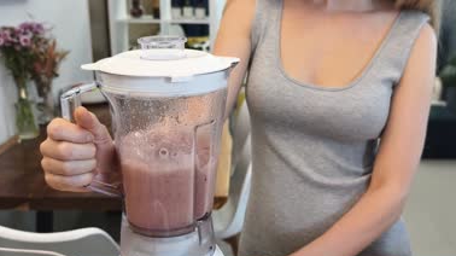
What would a ruler say the blender lid cap is, lengthwise (cm)?
=> 19.5 cm
how far away is the blender lid cap from the camera in this shot
(in cm)
=> 101.0 cm
Hey, which is nearer the camera, the blender handle or the vase at (24, 114)?
=> the blender handle
What does the vase at (24, 114) measure lengthwise (cm)?
=> 18.6 cm
